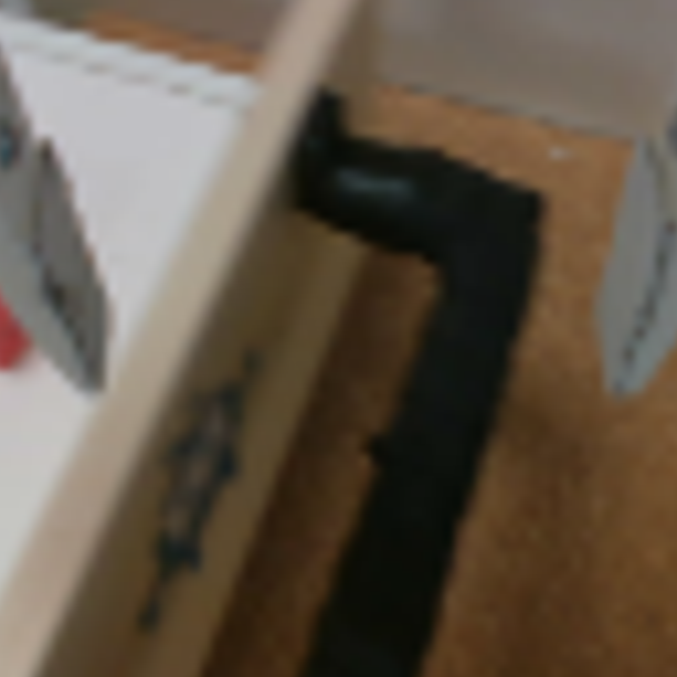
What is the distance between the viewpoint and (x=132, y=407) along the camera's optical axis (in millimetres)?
276

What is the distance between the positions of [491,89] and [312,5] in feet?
0.663

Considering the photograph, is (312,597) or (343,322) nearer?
(312,597)

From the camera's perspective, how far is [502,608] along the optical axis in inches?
16.54

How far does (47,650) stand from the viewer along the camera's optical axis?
25.1cm

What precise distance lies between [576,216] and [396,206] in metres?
0.202

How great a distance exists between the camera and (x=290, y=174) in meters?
0.323

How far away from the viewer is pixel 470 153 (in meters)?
0.518

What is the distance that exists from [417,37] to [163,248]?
0.620 ft

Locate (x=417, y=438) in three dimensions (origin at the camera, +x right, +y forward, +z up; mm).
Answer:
(20, 284, -26)

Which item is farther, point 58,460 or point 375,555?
point 58,460

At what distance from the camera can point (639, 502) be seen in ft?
1.433

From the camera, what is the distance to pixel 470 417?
0.943 ft

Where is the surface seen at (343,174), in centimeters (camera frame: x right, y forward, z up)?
(0.2, 32.6, 4.8)

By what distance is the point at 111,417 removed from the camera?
0.275 metres

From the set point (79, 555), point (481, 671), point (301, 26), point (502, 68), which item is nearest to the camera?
point (79, 555)

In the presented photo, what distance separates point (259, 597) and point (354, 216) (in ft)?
0.558

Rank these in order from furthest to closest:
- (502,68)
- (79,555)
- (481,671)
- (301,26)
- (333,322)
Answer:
(502,68)
(333,322)
(481,671)
(301,26)
(79,555)

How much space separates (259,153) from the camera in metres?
0.311

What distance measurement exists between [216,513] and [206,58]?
0.271 meters

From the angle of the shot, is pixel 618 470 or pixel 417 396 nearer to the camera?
pixel 417 396

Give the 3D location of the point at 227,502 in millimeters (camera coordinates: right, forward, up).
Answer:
(-36, 370, -54)

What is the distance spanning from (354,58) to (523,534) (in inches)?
7.72
